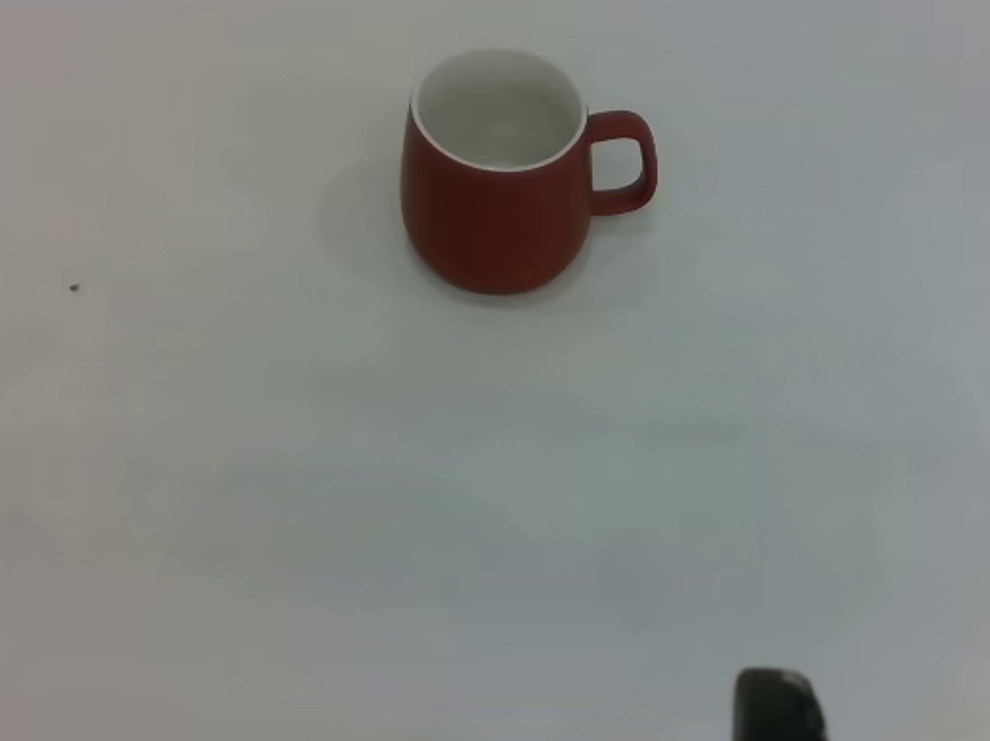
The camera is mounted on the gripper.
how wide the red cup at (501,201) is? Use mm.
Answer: 106
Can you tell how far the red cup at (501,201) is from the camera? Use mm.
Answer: 521
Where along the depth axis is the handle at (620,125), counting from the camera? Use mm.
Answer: 568
